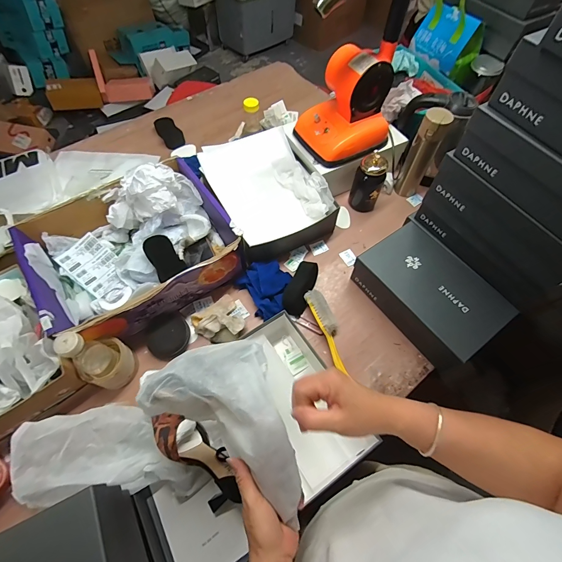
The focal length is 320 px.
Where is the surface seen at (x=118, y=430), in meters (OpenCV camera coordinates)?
(-0.285, 0.263, 0.558)

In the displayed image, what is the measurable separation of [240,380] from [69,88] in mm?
2404

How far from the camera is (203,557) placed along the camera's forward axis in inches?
20.87

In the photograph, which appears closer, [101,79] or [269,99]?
[269,99]

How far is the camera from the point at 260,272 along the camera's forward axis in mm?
740

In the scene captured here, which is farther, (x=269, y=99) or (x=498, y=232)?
(x=269, y=99)

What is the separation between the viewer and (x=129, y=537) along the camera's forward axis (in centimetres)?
46.3

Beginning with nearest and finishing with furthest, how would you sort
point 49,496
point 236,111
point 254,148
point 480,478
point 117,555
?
point 480,478 < point 117,555 < point 49,496 < point 254,148 < point 236,111

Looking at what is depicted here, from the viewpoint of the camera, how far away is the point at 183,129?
1038 mm

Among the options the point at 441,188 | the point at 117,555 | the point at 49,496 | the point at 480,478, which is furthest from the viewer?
the point at 441,188

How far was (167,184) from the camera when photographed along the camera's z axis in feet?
2.311

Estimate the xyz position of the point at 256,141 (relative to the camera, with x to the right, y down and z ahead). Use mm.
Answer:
(-67, -380, 864)

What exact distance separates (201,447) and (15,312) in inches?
16.66

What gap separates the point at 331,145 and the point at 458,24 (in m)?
0.557

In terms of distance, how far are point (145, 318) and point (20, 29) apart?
93.65 inches

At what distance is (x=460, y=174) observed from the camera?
60.2cm

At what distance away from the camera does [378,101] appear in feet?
2.574

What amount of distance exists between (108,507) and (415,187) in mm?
992

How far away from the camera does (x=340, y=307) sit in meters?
0.766

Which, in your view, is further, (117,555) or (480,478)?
(117,555)

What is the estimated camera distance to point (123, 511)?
0.481 metres

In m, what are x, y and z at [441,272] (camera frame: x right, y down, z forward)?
(0.353, -0.020, 0.697)

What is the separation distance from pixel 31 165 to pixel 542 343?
1.523 meters
